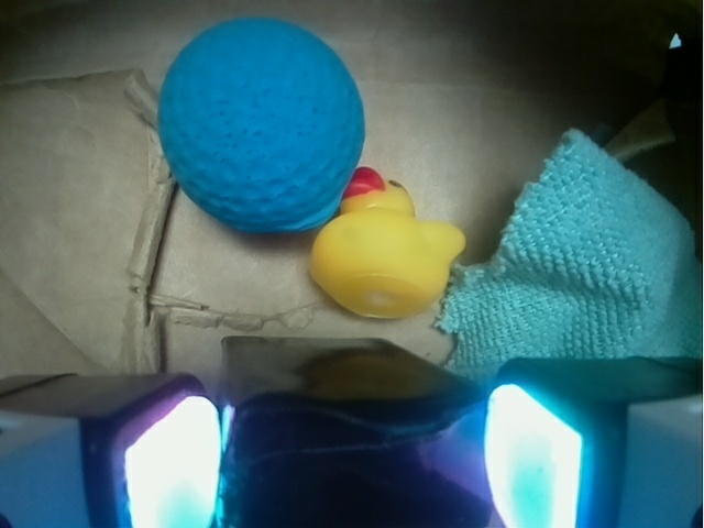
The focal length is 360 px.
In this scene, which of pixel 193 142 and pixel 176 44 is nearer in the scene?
pixel 193 142

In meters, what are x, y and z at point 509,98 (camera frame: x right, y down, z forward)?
(0.048, -0.046, 0.096)

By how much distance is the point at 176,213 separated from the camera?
0.088 metres

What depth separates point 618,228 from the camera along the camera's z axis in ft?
0.235

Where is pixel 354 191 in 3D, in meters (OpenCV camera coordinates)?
(0.005, -0.017, 0.081)

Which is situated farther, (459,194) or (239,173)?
(459,194)

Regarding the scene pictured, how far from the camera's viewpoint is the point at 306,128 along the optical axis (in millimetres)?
64

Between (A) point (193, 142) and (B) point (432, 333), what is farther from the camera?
(B) point (432, 333)

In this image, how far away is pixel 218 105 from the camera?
6.1 centimetres

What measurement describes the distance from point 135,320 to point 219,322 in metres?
0.020

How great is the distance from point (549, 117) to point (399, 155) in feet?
0.147

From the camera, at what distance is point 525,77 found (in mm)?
96

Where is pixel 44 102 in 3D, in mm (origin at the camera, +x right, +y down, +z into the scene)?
(-74, -43, 85)

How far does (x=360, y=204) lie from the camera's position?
0.265ft

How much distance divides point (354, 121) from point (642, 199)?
6.4cm

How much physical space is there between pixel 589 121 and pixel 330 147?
0.082m

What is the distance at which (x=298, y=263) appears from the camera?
90 millimetres

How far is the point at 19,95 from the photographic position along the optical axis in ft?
0.278

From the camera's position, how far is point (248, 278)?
0.291 ft

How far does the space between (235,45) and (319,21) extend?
40 millimetres

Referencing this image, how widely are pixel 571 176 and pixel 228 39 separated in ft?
0.234
